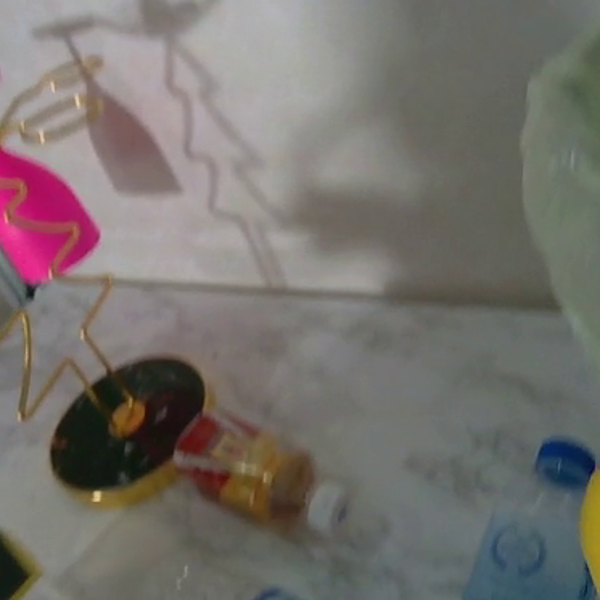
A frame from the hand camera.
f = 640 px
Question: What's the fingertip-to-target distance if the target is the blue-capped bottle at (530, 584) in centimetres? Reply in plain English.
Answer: Estimated at 29.2 cm.

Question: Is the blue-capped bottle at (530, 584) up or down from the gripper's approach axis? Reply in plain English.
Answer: Go down.

